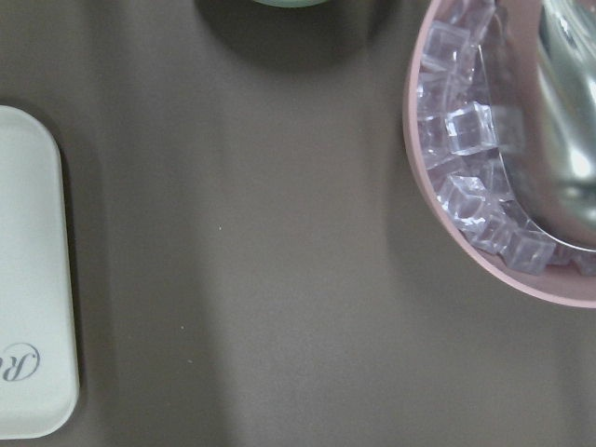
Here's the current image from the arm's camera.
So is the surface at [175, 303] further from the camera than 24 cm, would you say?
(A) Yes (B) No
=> (A) Yes
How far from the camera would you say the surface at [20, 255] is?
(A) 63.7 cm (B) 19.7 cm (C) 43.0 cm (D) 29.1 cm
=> (D) 29.1 cm
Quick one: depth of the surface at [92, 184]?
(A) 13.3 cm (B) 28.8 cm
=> (B) 28.8 cm
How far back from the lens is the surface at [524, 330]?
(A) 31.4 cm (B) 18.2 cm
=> (A) 31.4 cm
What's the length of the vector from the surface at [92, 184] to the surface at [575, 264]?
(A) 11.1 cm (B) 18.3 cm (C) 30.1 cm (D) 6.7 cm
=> (C) 30.1 cm
